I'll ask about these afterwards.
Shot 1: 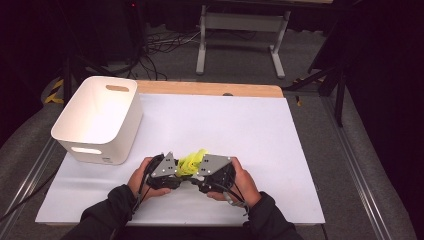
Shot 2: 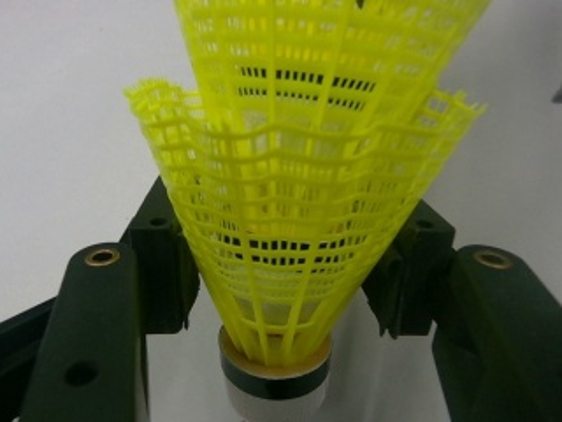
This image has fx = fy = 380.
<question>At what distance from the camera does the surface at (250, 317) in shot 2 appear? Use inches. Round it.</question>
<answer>about 3 inches</answer>
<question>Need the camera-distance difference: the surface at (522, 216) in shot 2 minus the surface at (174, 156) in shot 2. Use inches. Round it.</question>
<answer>about 3 inches</answer>
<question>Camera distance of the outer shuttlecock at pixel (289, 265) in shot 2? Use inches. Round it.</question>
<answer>about 3 inches</answer>
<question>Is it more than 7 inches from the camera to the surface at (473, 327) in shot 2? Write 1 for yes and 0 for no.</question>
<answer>0</answer>
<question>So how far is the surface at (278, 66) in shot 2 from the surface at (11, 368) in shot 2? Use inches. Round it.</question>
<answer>about 3 inches</answer>
